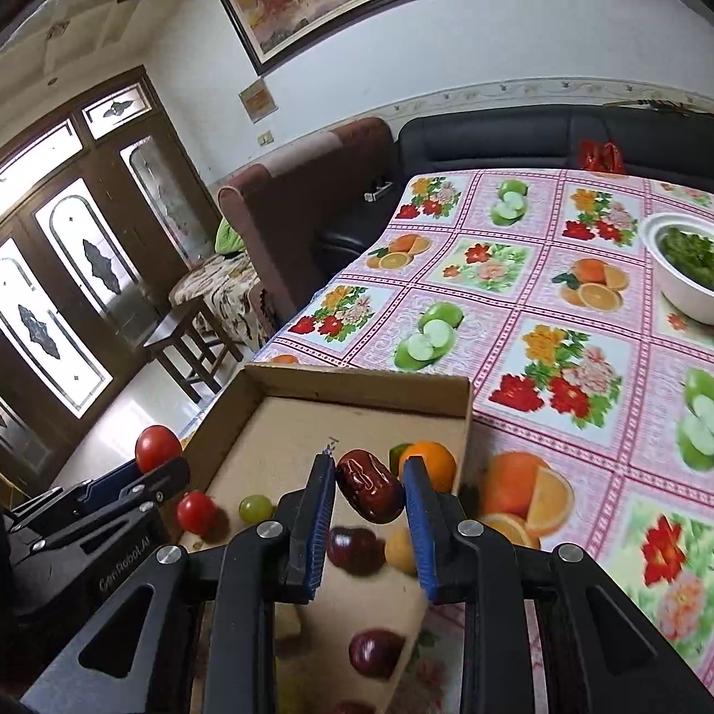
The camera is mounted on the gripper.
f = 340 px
[request] Please tell me the depth of the dark glossy oval date seen at (368,484) as seen from the camera. Tell me briefly.
[reply] The dark glossy oval date seen at (368,484) sits about 121 mm away.
[request] how wide the dark glossy oval date seen at (368,484) is? Tell me briefly.
[reply] Around 20 mm, I'd say.
[request] The box seen at (258,440) — depth? Tell me briefly.
[reply] The camera is 274 mm from the box seen at (258,440).
